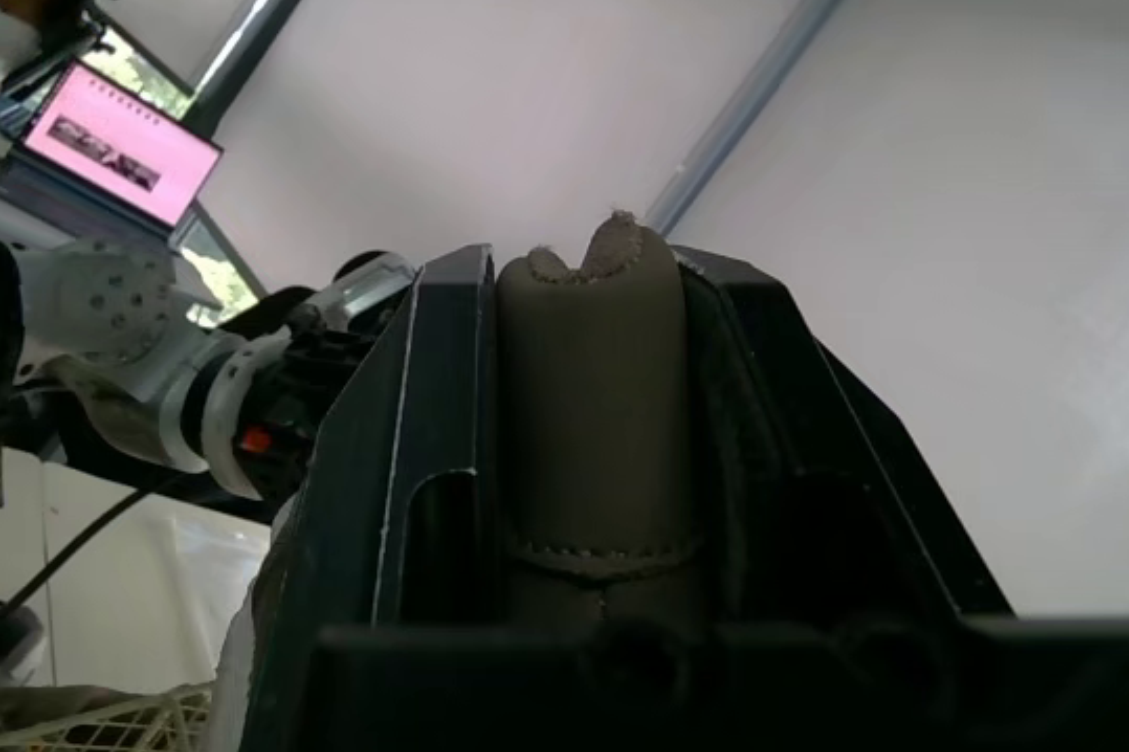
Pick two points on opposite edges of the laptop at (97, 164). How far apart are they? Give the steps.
True span ~ 31.1 cm
Edges: (32, 123), (181, 217)
Span in pixels = sqrt((181 - 32)**2 + (217 - 123)**2) = 176 px
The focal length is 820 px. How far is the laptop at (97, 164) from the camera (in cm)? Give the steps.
Depth = focal length * true span / span in pixels = 820 * 31.1 / 176 = 144.9 cm
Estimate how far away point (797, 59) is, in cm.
119.8
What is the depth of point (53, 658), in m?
0.57
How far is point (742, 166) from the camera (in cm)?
118.5
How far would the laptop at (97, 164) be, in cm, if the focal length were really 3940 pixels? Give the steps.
Depth = focal length * true span / span in pixels = 3940 * 31.1 / 176 = 696.2 cm
